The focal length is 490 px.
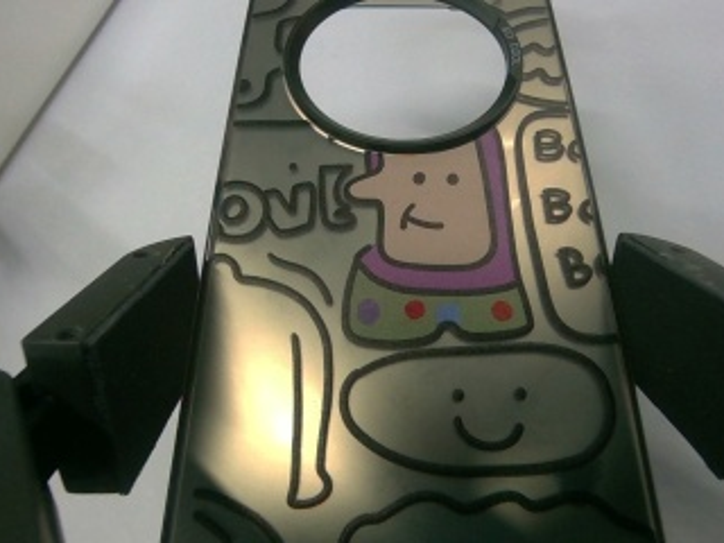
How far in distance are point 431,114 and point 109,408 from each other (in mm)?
150

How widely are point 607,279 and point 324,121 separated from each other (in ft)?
0.20

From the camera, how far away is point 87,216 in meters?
0.26

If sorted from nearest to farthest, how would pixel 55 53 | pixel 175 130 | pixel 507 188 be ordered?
pixel 507 188, pixel 175 130, pixel 55 53

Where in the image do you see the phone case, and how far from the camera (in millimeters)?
[421, 281], 84 millimeters

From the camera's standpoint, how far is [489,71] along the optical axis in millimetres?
176

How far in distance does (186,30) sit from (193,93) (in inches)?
2.18

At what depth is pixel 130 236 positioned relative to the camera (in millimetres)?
240

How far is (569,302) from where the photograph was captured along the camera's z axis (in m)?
0.08

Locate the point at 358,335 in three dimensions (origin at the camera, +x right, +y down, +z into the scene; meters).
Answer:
(-0.001, 0.011, 0.081)

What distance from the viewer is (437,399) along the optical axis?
78 millimetres

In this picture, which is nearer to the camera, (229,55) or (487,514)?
(487,514)

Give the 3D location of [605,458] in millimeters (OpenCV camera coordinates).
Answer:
(36, 28, 72)

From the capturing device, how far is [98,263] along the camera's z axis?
0.24 meters

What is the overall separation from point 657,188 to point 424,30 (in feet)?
0.37

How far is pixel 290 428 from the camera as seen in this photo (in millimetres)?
77

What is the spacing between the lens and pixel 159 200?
240 millimetres

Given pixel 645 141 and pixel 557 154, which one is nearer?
pixel 557 154
